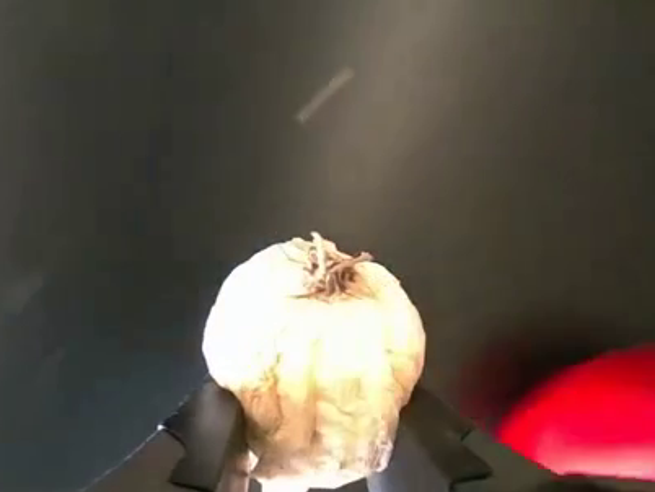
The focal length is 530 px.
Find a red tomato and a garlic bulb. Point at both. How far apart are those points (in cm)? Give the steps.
Red tomato: at (654, 414), depth ≈ 12.4 cm
Garlic bulb: at (313, 331), depth ≈ 8.4 cm
Difference across the image ≈ 8.8 cm
Depth difference = 12.4 - 8.4 = 4.0 cm
Total distance = sqrt(difference across the image^2 + depth difference^2) = sqrt(8.8^2 + 4.0^2) = 9.7 cm
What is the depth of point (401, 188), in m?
0.16
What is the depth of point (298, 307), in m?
0.09
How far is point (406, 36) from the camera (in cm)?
15.2
